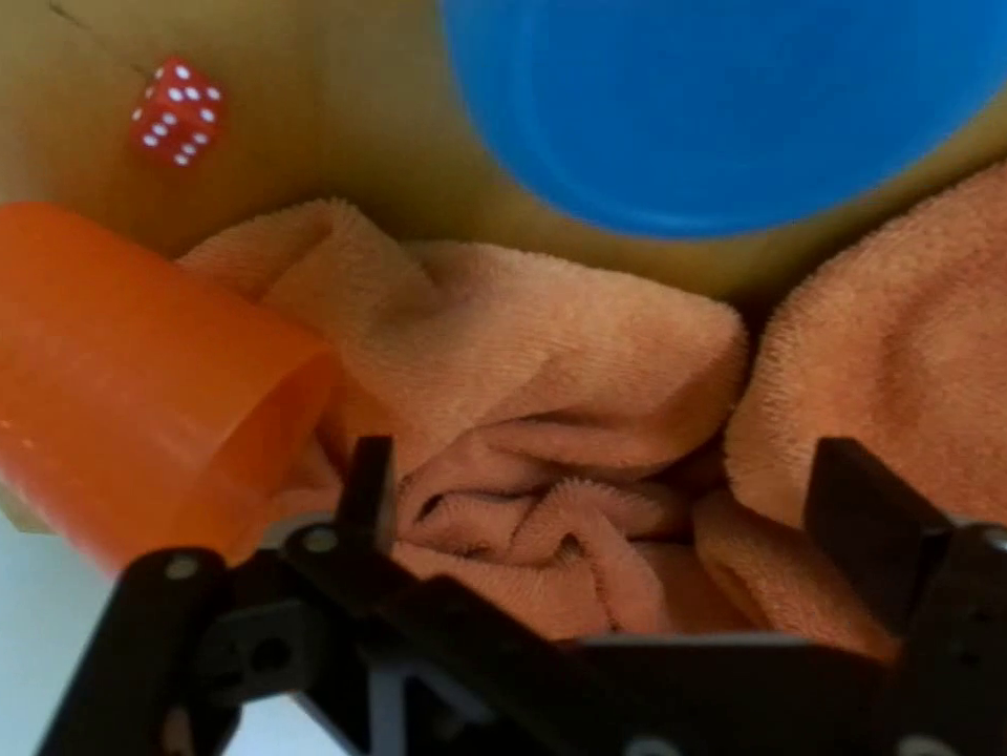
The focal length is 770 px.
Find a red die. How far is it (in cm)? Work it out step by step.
Position in the image: (176, 110)
Edges: (146, 154), (207, 78)
Size in the image = sqrt((207 - 146)^2 + (154 - 78)^2) = 97 px
True size: about 2.1 cm
Depth = focal length * true size / size in the image = 770 * 2.1 / 97 = 16.7 cm
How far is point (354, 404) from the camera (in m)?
0.21
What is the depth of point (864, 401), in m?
0.21
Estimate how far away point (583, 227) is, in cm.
21.0
